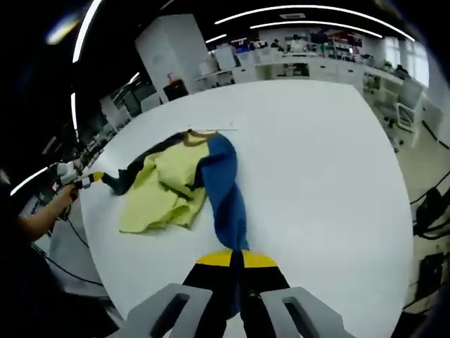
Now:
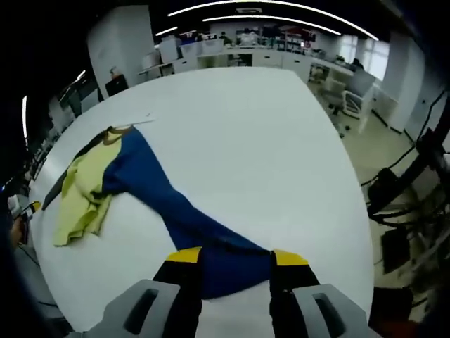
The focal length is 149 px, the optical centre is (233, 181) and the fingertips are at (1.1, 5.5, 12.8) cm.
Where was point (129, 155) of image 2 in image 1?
[217, 158]
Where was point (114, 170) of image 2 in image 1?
[202, 170]
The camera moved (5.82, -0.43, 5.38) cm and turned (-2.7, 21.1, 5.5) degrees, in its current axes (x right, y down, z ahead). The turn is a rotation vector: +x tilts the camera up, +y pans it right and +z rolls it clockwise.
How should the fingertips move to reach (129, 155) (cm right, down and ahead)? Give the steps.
In image 1: (217, 158)
Lens distortion: too large to triangulate
Depth by eye ≈ 23.4 cm
Right of the camera ≈ -20.1 cm
Down from the camera ≈ -5.0 cm
Offset = (right, down, depth) − fingertips = (-20.1, -5.0, 23.4) − (1.1, 5.5, 12.8) = (-21.2, -10.5, 10.6) cm
Between the fingers? no
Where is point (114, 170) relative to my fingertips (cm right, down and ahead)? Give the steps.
In image 1: (202, 170)
Lens distortion: too large to triangulate
Depth by eye ≈ 20.6 cm
Right of the camera ≈ -21.4 cm
Down from the camera ≈ -2.0 cm
Offset = (right, down, depth) − fingertips = (-21.4, -2.0, 20.6) − (1.1, 5.5, 12.8) = (-22.5, -7.5, 7.8) cm
Between the fingers? no
